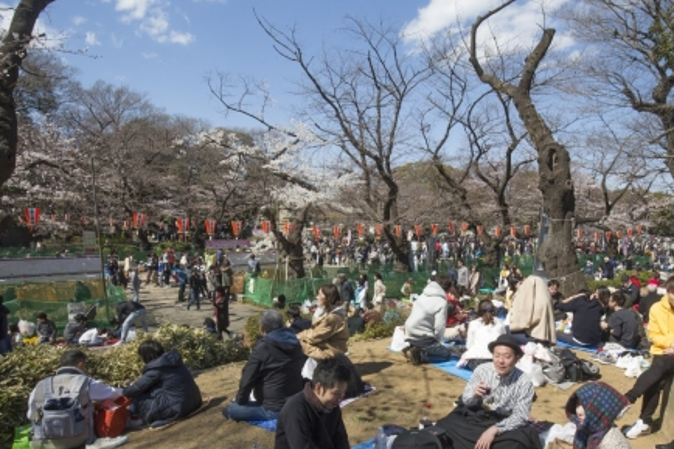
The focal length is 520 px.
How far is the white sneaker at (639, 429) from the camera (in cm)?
490.0
